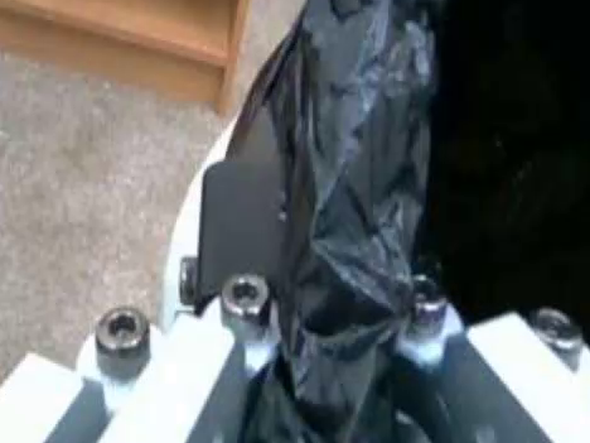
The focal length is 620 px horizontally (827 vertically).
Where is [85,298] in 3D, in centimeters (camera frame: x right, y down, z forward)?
(-20.2, 5.5, 58.2)

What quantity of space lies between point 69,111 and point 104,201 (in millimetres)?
123

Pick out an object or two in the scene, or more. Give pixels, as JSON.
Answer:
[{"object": "black liner", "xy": [376, 77]}]

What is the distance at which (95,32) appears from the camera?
0.742 meters

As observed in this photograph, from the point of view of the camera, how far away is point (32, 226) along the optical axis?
61.1 centimetres

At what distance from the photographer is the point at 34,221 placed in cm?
61.6

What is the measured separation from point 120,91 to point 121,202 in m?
0.156

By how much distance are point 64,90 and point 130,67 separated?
0.086 meters

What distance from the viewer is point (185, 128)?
771mm

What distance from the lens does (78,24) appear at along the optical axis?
736mm

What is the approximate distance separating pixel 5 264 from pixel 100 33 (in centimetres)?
27.1

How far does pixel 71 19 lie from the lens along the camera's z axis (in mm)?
732

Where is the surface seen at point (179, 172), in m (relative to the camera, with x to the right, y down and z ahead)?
(-0.137, -0.044, 0.722)

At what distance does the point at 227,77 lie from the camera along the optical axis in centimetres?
78.4

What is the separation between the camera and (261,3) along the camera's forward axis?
3.348ft
